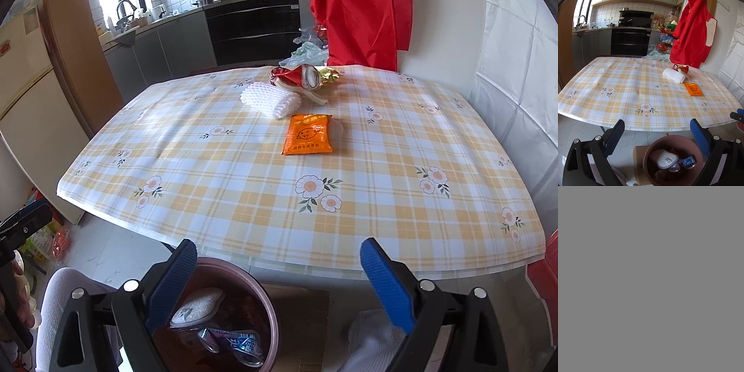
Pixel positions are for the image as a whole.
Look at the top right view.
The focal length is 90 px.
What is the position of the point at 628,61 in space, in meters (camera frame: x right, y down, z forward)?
(-0.166, -0.225, 0.599)

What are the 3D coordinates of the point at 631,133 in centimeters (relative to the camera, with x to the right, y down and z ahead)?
(-17.3, 34.7, 68.7)

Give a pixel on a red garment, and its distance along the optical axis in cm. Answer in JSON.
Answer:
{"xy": [691, 35], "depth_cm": 54.8}

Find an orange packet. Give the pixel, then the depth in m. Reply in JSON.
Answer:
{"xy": [693, 89], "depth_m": 0.429}

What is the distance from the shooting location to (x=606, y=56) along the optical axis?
1.798m

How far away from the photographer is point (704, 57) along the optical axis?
0.637m

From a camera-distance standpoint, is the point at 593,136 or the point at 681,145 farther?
the point at 593,136

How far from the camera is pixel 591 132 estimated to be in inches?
23.44

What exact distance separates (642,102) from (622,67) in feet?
1.001

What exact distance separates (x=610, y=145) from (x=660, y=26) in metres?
2.221

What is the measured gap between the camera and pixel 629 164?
1.569ft

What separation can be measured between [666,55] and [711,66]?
737mm

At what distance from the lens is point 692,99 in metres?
0.385

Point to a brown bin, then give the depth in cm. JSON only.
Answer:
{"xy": [671, 137], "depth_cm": 34.0}

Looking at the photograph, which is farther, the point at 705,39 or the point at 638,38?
the point at 638,38

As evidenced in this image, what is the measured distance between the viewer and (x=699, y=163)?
0.248 meters

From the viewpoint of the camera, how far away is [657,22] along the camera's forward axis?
1.536 meters

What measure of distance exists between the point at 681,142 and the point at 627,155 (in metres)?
0.448

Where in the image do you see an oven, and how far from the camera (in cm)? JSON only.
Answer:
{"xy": [630, 41], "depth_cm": 172.6}

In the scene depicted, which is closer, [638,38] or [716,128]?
[716,128]

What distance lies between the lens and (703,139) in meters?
0.065

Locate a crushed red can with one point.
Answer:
(680, 67)

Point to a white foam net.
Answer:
[674,75]
